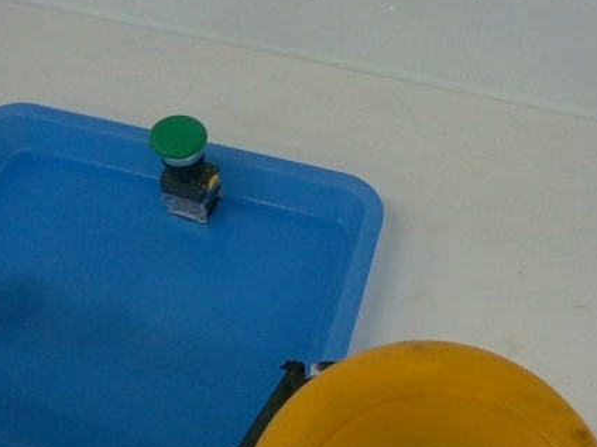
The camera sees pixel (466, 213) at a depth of 43.6 centimetres.
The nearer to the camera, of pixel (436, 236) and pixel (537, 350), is pixel (537, 350).
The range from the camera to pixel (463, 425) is 6.5 centimetres.
